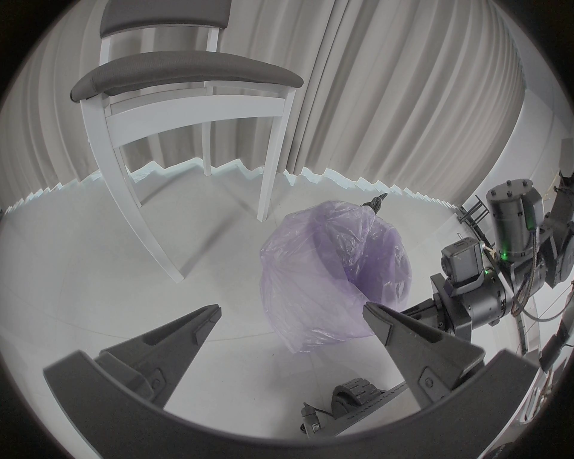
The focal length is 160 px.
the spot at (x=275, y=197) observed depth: 67.3 cm
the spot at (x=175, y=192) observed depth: 55.0 cm
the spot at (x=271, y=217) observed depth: 58.9 cm
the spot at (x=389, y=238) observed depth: 29.8 cm
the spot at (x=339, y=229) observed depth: 30.7 cm
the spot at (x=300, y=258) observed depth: 23.0 cm
